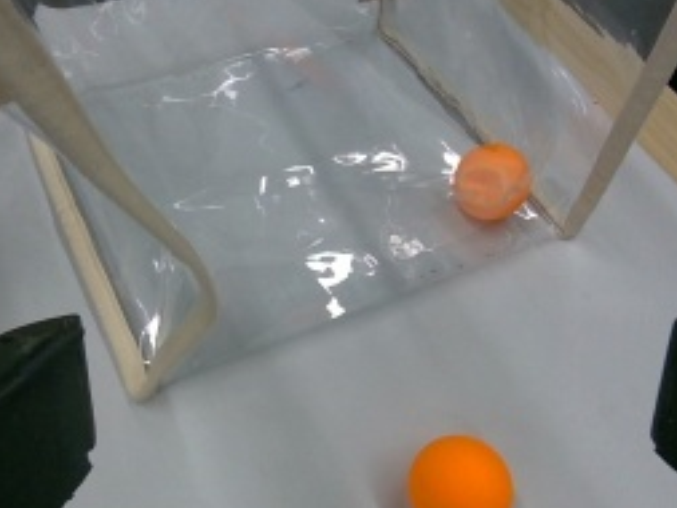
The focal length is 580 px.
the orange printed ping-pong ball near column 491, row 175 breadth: 40 millimeters
